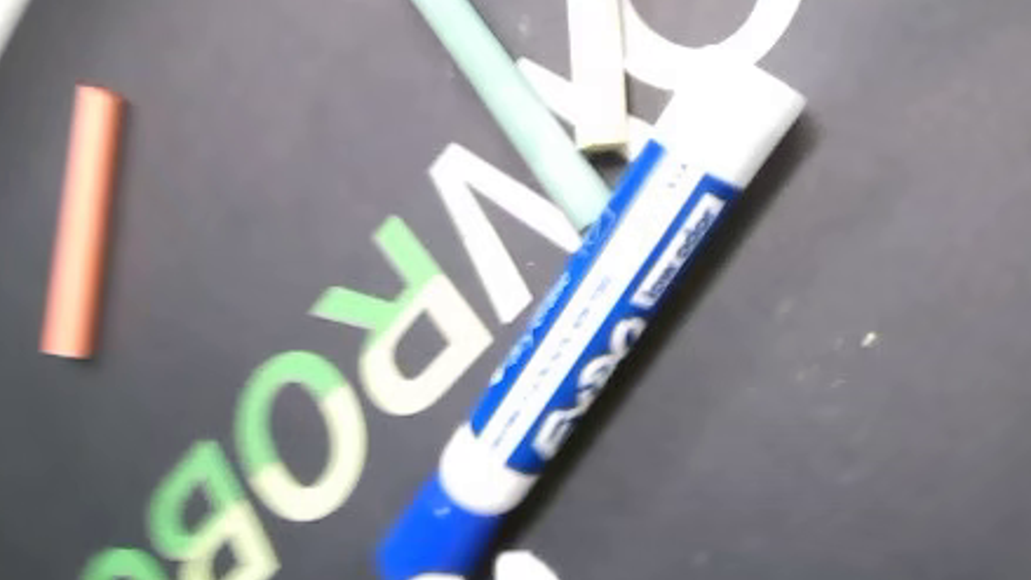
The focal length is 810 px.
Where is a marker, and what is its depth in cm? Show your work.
Position in the image: (724, 123)
Edges: (541, 303), (619, 359)
Size in pixels = √((619 − 541)² + (359 − 303)²) = 96 px
Actual size ≈ 1.6 cm
Depth = focal length × actual size / size in pixels = 810 × 1.6 / 96 = 13.5 cm
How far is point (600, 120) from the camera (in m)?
0.15
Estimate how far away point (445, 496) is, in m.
0.15
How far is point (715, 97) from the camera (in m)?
0.13
